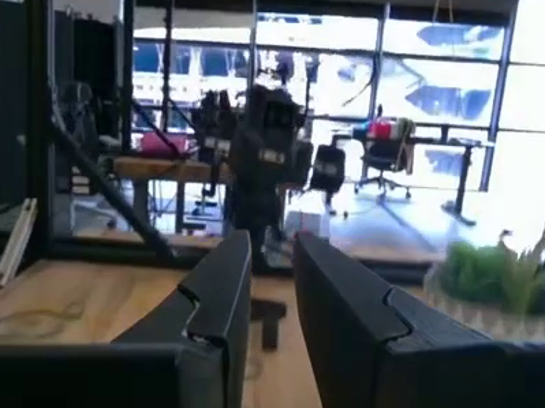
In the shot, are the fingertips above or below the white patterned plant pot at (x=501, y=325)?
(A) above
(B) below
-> A
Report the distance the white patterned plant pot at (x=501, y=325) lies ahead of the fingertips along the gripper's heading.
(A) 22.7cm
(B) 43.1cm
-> A
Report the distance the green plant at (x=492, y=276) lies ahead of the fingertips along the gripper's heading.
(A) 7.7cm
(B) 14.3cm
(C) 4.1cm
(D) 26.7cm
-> D
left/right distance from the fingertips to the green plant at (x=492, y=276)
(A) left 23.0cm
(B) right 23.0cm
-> B
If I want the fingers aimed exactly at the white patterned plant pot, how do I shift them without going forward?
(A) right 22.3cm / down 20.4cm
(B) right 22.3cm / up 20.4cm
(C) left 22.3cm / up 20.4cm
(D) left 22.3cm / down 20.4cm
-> A
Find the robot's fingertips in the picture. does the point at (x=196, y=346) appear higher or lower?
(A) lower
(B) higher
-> A
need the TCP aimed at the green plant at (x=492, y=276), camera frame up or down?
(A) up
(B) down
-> B
